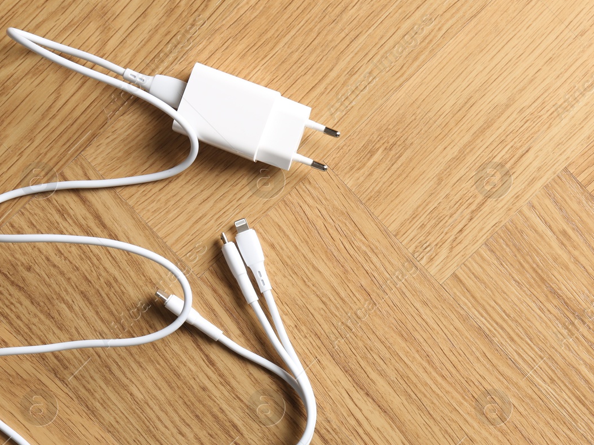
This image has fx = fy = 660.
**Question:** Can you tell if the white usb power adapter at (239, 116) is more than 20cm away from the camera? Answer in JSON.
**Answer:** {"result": true}

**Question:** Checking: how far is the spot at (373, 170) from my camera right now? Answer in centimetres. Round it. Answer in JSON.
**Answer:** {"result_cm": 38}

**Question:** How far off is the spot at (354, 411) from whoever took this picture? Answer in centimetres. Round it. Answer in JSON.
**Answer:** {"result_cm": 38}

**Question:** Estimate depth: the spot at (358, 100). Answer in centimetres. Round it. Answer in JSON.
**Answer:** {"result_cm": 38}

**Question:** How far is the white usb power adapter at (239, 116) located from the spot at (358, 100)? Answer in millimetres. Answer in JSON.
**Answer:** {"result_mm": 69}

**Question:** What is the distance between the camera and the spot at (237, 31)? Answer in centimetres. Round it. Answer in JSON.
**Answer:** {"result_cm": 38}

